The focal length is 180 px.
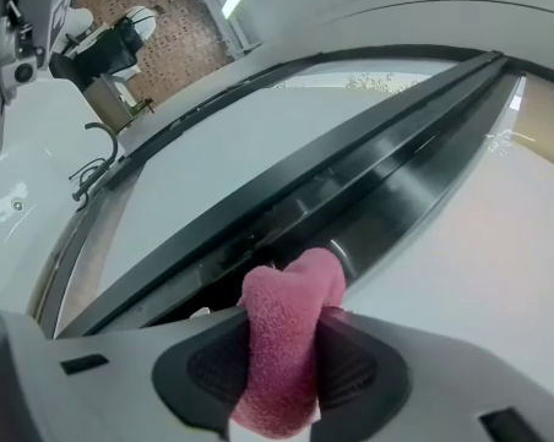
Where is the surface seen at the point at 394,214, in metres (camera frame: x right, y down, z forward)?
(0.129, -0.006, 0.183)

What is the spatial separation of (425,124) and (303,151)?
18.9 cm

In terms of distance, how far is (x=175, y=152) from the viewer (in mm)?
965

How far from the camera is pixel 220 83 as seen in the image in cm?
183.1

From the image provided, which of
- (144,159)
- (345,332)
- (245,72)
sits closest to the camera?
(345,332)

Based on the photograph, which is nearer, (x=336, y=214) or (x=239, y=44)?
(x=336, y=214)

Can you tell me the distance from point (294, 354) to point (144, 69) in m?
3.77

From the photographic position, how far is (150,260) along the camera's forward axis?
0.749 ft

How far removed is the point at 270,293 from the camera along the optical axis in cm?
9.0

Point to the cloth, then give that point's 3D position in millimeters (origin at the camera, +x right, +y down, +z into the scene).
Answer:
(291, 299), at (7, 40, 89)

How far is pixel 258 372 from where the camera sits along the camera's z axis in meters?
0.09

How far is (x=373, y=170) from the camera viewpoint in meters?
0.20

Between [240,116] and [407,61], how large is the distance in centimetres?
104.4

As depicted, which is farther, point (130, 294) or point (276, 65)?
point (276, 65)

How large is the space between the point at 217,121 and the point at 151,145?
725 mm

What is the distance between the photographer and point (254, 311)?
0.296ft

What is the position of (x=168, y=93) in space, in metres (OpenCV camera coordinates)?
(-1.797, -2.062, 2.427)

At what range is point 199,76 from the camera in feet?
8.06

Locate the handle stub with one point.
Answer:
(340, 256)
